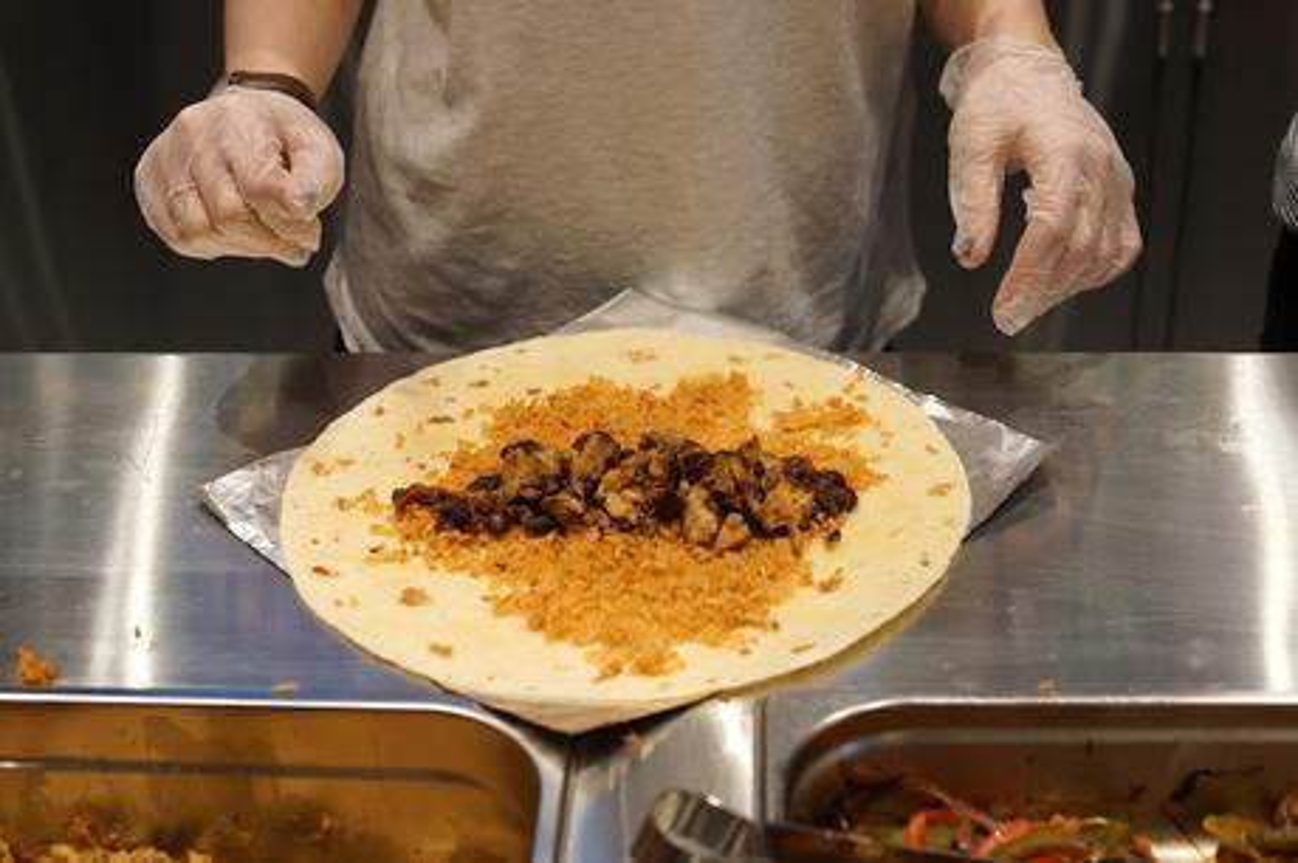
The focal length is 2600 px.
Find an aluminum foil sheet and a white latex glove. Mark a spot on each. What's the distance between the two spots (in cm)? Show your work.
Aluminum foil sheet: at (957, 424), depth ≈ 131.9 cm
White latex glove: at (1056, 167), depth ≈ 130.2 cm
Offset in the image plane ≈ 13.7 cm
Depth offset = 131.9 − 130.2 = 1.7 cm
Distance = √(offset in the image plane² + depth offset²) = √(13.7² + 1.7²) = 13.8 cm
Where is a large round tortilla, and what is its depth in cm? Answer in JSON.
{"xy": [540, 664], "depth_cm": 115.4}
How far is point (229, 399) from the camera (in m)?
1.37
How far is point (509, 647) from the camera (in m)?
1.17
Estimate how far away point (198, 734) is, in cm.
114.6
